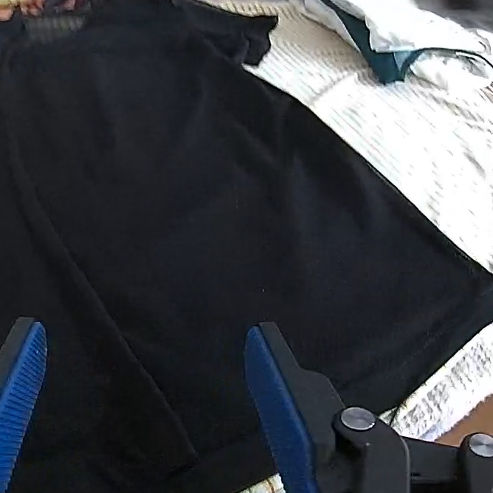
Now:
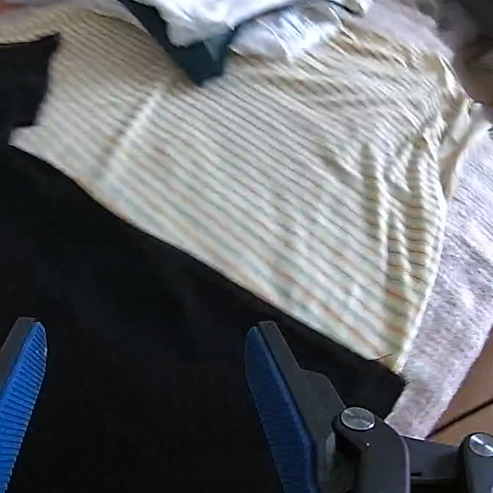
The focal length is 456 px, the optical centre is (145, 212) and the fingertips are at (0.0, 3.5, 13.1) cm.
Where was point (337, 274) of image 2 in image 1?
[471, 225]
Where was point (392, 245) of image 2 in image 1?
out of view
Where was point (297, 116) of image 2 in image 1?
[452, 126]
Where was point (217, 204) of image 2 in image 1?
[392, 155]
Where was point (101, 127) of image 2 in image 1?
[309, 84]
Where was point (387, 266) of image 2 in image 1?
out of view
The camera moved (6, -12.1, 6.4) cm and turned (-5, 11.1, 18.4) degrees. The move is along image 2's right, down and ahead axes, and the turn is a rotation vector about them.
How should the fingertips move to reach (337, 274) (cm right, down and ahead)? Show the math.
In image 1: (471, 225)
Lens distortion: too large to triangulate
Depth: about 24.8 cm
Right of the camera: about 11.2 cm
Down from the camera: about 3.6 cm
From the fingertips = (right, down, depth) - fingertips = (11.2, 3.6, 24.8) - (0.0, 3.5, 13.1) = (11.2, 0.1, 11.7) cm
Would closing now pinch that exact spot? no
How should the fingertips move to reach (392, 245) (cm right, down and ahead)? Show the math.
In image 1: out of view, so can't triangulate
Depth: about 25.7 cm
Right of the camera: about 15.6 cm
Down from the camera: about 2.1 cm
From the fingertips = (right, down, depth) - fingertips = (15.6, 2.1, 25.7) - (0.0, 3.5, 13.1) = (15.6, -1.4, 12.6) cm
Would closing now pinch that exact spot? no
